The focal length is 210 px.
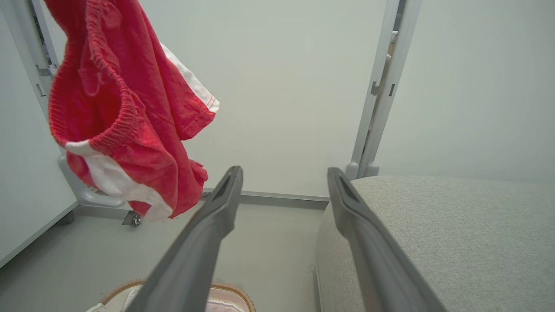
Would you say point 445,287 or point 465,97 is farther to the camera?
point 465,97

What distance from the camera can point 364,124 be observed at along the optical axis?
0.674 metres

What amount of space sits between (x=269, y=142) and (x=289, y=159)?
0.092 metres

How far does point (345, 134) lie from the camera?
0.693 m

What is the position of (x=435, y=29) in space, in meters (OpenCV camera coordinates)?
(0.405, -0.367, 0.528)

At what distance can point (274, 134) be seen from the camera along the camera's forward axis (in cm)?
71.1

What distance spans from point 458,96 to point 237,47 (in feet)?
2.146

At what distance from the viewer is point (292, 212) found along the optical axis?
34.19 inches

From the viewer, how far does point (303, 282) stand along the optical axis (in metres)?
0.610

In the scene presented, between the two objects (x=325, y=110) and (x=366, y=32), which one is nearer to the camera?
(x=366, y=32)

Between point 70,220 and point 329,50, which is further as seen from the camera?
point 70,220

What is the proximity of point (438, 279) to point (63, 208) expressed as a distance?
1020 millimetres

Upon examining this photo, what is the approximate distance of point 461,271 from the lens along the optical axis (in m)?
0.246

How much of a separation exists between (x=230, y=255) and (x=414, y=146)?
2.288ft

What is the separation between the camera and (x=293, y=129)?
2.293 feet

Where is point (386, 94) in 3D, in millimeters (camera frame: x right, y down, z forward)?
(317, -228, 622)

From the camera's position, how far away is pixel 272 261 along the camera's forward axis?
664 millimetres

